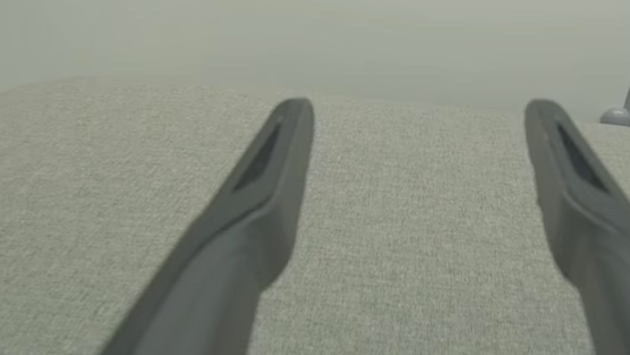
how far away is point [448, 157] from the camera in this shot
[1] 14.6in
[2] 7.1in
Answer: 1
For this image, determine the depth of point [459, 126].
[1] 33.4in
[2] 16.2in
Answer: 2
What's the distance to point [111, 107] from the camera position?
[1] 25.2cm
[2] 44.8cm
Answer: 2
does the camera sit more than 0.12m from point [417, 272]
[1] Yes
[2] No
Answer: 1
